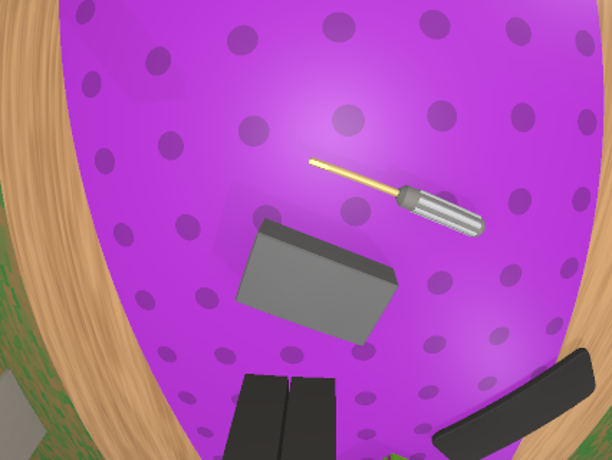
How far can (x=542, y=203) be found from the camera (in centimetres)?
16.8

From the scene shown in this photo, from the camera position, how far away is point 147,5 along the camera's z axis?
5.79 inches

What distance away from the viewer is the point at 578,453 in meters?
1.488

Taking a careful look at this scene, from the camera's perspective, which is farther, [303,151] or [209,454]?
[209,454]

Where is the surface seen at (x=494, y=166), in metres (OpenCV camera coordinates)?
(0.101, -0.036, 0.164)

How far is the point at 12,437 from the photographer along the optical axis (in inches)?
57.26

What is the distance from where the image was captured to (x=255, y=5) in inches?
5.74

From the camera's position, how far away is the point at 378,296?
17.2 centimetres

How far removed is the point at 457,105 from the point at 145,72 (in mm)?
166

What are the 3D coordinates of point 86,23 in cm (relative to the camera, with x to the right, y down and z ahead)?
(-13.1, -12.4, 15.1)

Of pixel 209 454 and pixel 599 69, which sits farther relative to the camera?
pixel 209 454

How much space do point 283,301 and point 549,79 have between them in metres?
0.192

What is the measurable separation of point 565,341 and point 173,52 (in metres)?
0.329

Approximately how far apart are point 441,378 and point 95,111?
290 mm

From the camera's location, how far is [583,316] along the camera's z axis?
194 millimetres

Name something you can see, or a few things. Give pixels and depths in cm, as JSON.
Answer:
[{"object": "block", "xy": [315, 283], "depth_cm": 17.3}, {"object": "screwdriver", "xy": [417, 201], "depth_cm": 16.3}, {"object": "phone", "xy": [519, 411], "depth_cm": 21.9}]

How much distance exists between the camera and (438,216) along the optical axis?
0.165 meters
